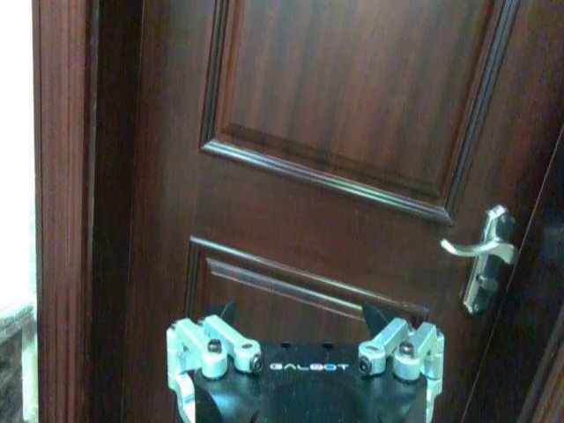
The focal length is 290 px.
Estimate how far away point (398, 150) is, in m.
0.47
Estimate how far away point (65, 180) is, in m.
0.40
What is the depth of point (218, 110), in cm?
47.9
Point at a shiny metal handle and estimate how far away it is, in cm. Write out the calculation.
Position in the image: (500, 248)
Edge pixels: (441, 241), (517, 254)
Span in the image = sqrt((517 - 441)**2 + (254 - 241)**2) = 77 px
True span ~ 11.4 cm
Distance = focal length * true span / span in the image = 290 * 11.4 / 77 = 42.9 cm
